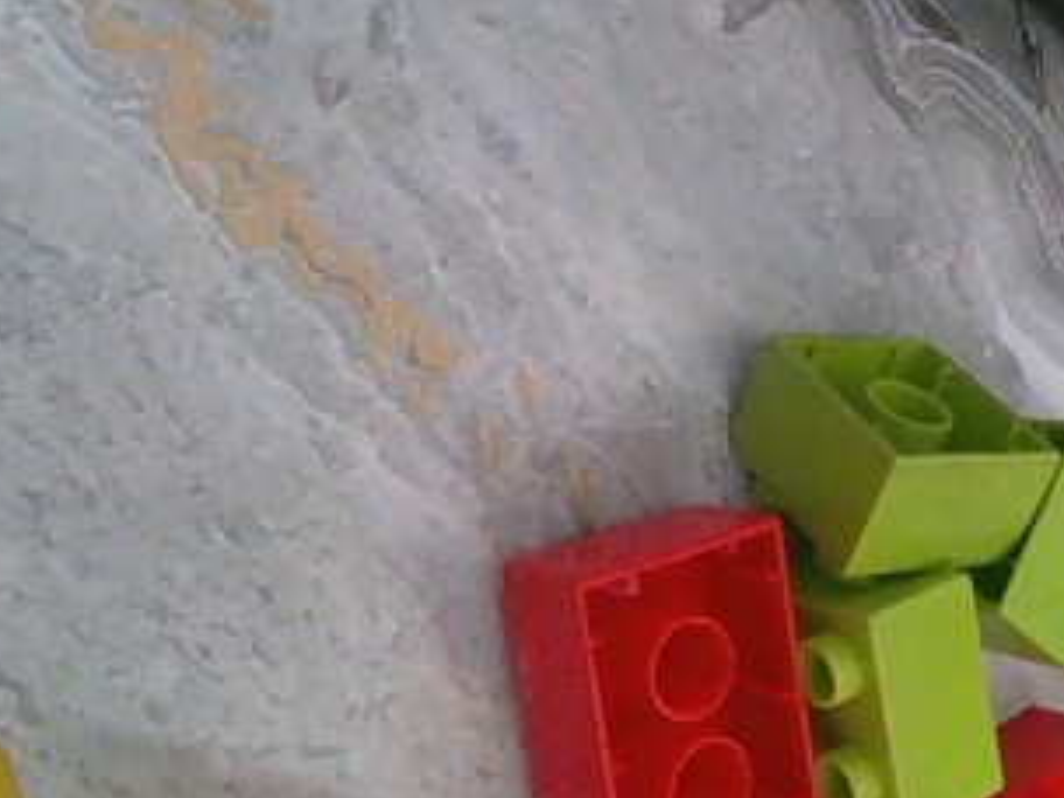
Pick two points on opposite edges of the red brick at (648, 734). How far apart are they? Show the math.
Physical size ≈ 3.7 cm
Opposite edges: (526, 753), (807, 711)
Size in pixels = sqrt((807 - 526)^2 + (753 - 711)^2) = 284 px
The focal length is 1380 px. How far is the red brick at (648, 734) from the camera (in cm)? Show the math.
Distance from the camera = focal length * physical size / size in pixels = 1380 * 3.7 / 284 = 18.0 cm
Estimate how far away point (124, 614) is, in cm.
15.5
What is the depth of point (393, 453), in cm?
17.4
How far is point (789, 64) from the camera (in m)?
0.212
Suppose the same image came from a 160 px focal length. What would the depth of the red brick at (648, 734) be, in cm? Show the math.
Distance from the camera = focal length * physical size / size in pixels = 160 * 3.7 / 284 = 2.1 cm
